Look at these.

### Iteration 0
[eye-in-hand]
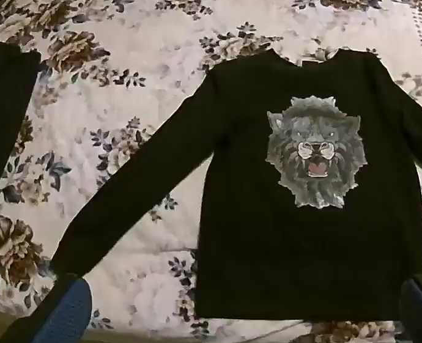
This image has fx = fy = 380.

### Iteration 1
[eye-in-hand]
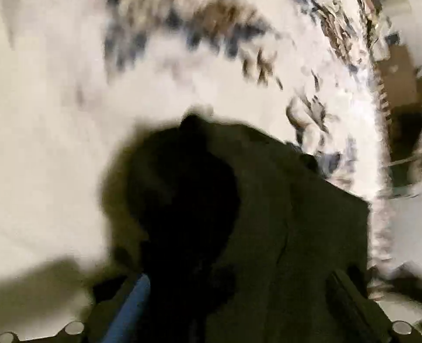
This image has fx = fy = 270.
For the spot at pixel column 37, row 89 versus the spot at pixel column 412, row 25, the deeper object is the spot at pixel column 412, row 25.
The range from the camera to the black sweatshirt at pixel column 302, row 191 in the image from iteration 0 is 68.9 cm.
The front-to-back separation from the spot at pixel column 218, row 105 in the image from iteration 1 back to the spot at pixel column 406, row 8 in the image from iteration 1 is 85.3 cm.
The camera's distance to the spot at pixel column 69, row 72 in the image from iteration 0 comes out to 92.8 cm.
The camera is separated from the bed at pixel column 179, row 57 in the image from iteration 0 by 89.9 cm.
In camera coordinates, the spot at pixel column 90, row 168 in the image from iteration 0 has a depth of 78.4 cm.
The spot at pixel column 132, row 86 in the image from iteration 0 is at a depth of 87.4 cm.
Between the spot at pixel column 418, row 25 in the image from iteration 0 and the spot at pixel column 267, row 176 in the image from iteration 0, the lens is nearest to the spot at pixel column 267, row 176 in the image from iteration 0.
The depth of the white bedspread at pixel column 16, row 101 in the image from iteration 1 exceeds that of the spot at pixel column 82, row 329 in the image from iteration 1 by 5.4 cm.
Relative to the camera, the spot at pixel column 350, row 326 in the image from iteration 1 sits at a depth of 7.2 cm.
